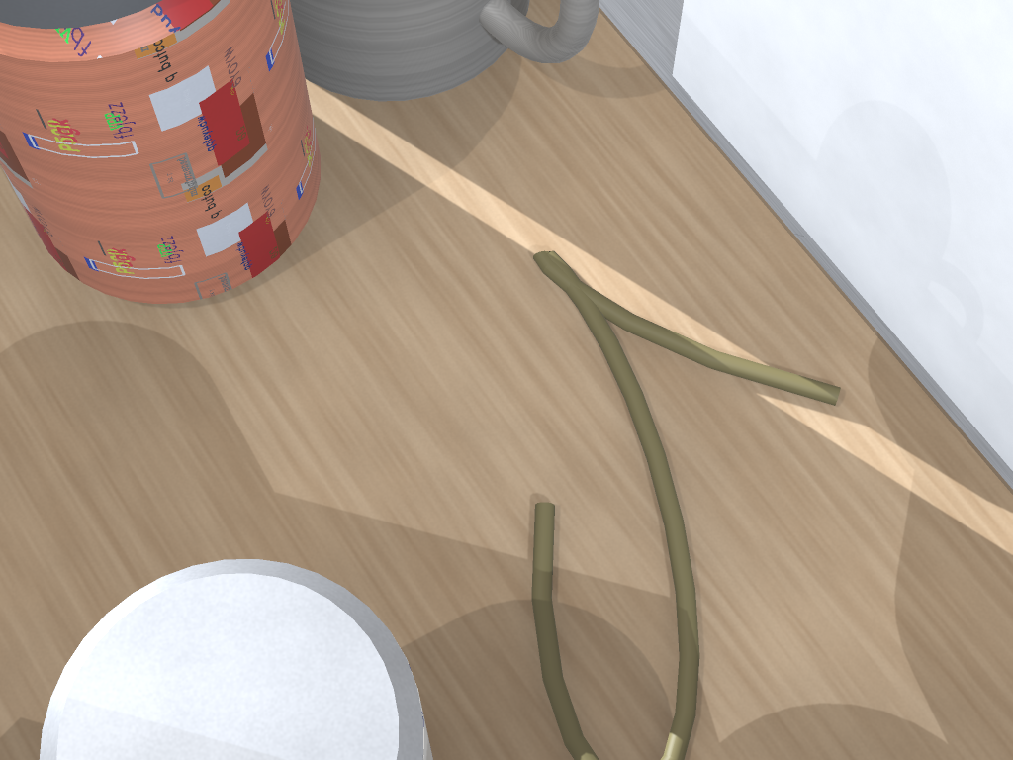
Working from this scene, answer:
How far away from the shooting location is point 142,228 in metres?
0.405

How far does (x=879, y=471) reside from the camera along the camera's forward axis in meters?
0.427

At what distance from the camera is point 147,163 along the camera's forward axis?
0.380 meters

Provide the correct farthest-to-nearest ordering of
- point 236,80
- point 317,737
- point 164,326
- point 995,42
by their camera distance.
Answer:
1. point 995,42
2. point 164,326
3. point 236,80
4. point 317,737

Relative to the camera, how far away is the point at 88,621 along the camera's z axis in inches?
16.18

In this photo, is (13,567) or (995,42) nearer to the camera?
(13,567)

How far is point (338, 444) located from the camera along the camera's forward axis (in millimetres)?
431

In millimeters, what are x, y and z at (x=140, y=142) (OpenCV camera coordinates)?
(-83, -54, 371)

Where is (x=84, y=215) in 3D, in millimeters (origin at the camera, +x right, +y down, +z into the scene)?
(-104, -41, 401)

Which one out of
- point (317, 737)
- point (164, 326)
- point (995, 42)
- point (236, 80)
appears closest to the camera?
point (317, 737)

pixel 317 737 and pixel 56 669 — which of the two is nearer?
pixel 317 737

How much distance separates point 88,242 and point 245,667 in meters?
0.170

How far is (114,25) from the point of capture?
34.0 centimetres

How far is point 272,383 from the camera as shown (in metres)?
0.438

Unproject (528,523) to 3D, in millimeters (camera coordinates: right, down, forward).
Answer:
(6, 37, 421)

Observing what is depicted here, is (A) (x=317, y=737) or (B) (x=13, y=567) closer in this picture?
(A) (x=317, y=737)

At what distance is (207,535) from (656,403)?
0.403 feet

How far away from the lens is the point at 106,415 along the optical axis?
0.435 metres

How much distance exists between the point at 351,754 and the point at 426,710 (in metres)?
0.127

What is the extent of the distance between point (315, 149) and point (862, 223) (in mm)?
689

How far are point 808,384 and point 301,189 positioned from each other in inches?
5.71

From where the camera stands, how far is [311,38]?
457mm

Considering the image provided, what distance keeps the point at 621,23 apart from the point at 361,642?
996 mm
